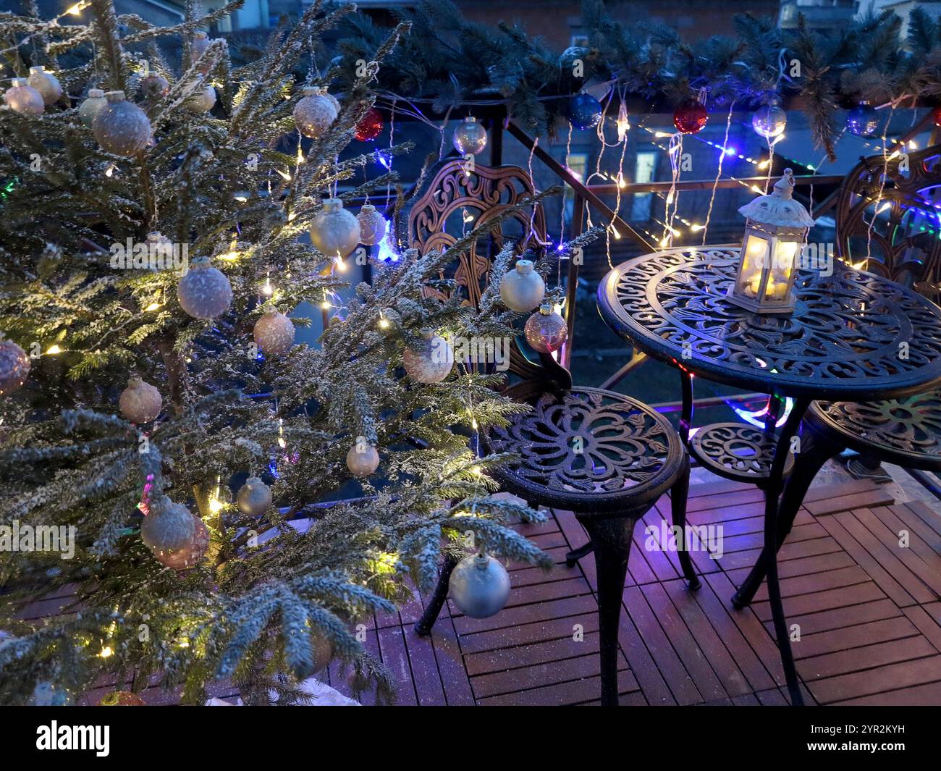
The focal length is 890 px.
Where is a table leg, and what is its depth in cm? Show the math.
Pixel: (771, 550)
Opposite edges: (794, 403), (794, 705)
Size in the image = 705 - 403 = 302 px
True size ~ 49.8 cm
Depth = focal length * true size / size in the image = 890 * 49.8 / 302 = 146.8 cm
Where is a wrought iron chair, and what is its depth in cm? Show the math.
Pixel: (558, 407)
Opposite edges: (452, 163), (614, 701)
Size in the image = sqrt((614 - 452)**2 + (701 - 163)**2) = 562 px
True size ~ 92.3 cm
Depth = focal length * true size / size in the image = 890 * 92.3 / 562 = 146.2 cm
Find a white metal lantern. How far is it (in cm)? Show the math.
Pixel: (771, 250)
Opposite edges: (758, 312), (787, 169)
Size in the image = sqrt((787 - 758)**2 + (312 - 169)**2) = 146 px
True size ~ 23.0 cm
Depth = focal length * true size / size in the image = 890 * 23.0 / 146 = 140.2 cm
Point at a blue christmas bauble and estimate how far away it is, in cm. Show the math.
Pixel: (479, 586)
Opposite edges: (473, 557), (486, 617)
Size in the image = sqrt((486 - 473)**2 + (617 - 557)**2) = 61 px
True size ~ 6.9 cm
Depth = focal length * true size / size in the image = 890 * 6.9 / 61 = 100.7 cm
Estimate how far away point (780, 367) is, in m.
1.293
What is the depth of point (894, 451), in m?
1.441
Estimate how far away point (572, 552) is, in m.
1.694
